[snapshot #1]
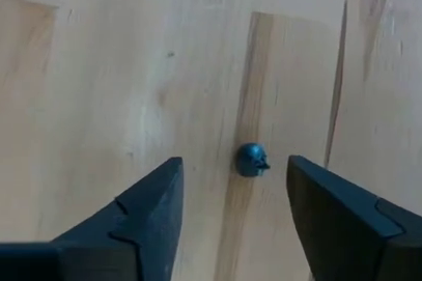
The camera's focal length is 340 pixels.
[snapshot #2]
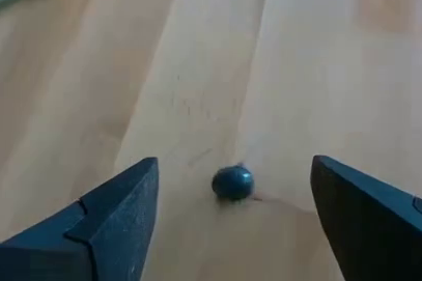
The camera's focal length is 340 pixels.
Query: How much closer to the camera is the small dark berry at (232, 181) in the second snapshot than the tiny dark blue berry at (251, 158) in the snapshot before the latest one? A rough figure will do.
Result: 0.02 meters.
